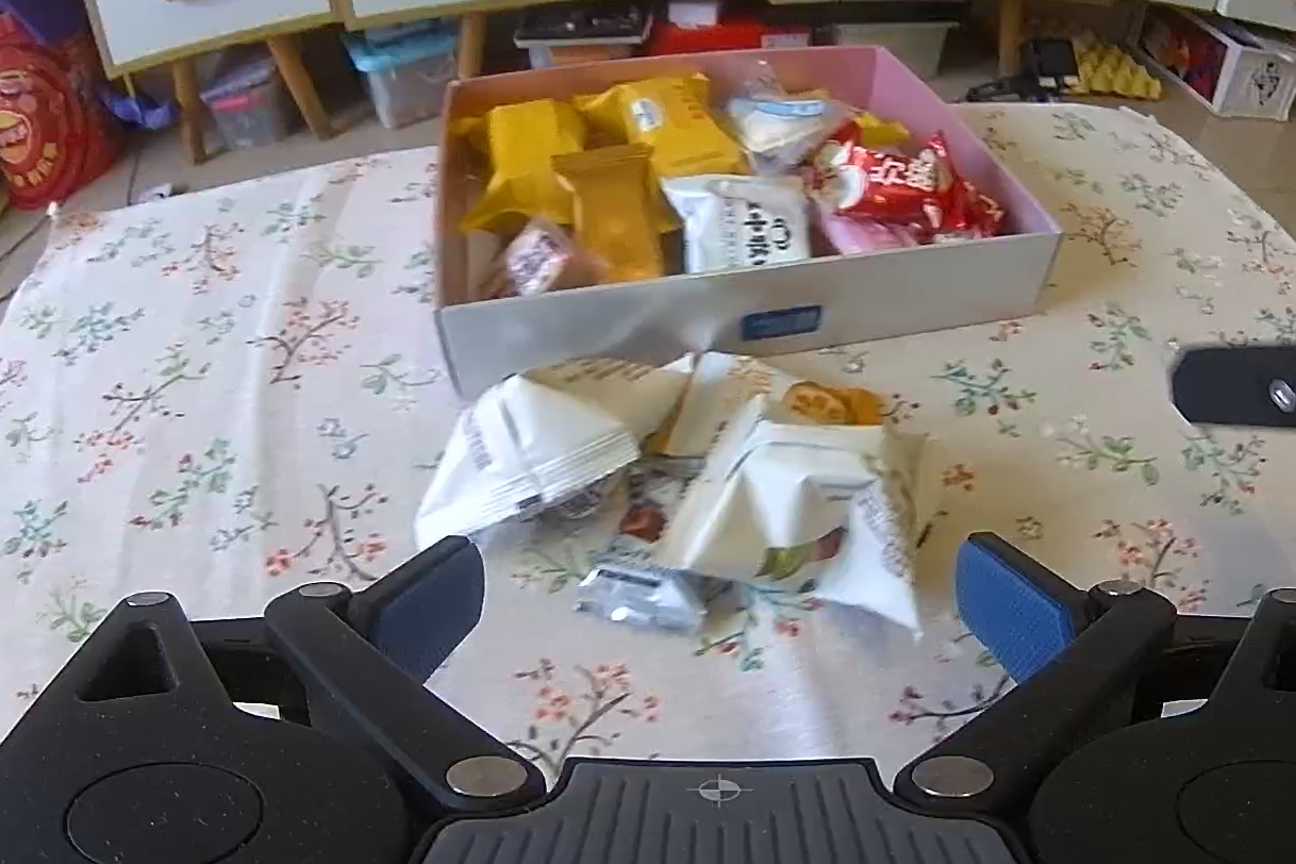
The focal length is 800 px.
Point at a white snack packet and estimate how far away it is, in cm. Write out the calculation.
Position in the image: (741, 220)
Opposite edges: (684, 226), (807, 212)
Span in the image = √((807 − 684)² + (226 − 212)²) = 124 px
Real span ≈ 5.2 cm
Depth = focal length × real span ÷ span in the image = 800 × 5.2 ÷ 124 = 33.5 cm
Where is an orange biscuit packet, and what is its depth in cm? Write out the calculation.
Position in the image: (604, 182)
Opposite edges: (573, 220), (653, 210)
Span in the image = √((653 − 573)² + (220 − 210)²) = 81 px
Real span ≈ 3.4 cm
Depth = focal length × real span ÷ span in the image = 800 × 3.4 ÷ 81 = 33.6 cm
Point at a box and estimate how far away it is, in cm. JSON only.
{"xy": [1238, 71], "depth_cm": 120.5}
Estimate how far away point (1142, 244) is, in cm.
39.0
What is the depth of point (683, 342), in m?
0.296
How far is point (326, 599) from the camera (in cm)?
9.1
